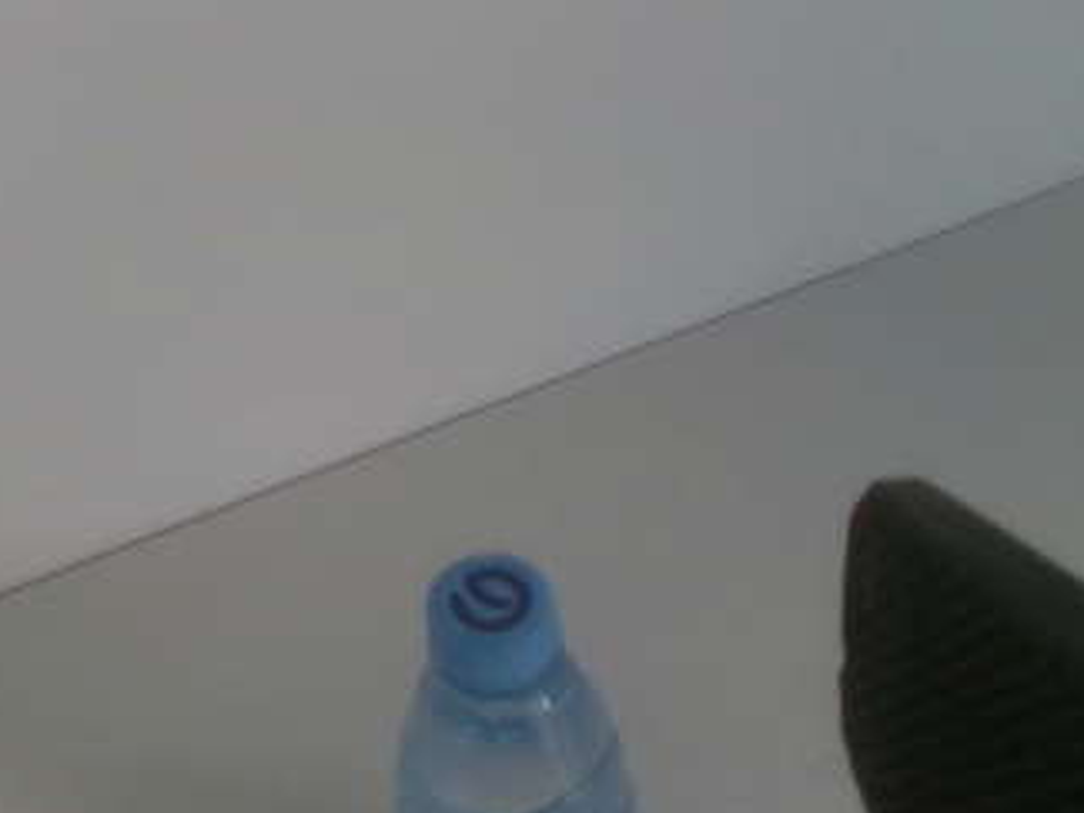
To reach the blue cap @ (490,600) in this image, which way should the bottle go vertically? up
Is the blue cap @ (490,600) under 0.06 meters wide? yes
